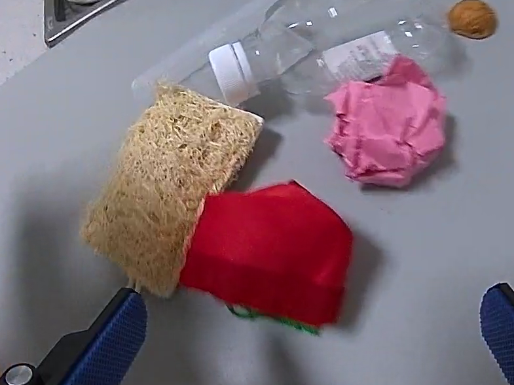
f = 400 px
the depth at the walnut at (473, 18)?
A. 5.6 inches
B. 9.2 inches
B
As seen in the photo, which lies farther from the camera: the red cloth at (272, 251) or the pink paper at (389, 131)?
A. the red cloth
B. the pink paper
B
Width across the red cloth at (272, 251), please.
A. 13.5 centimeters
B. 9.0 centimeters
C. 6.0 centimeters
C
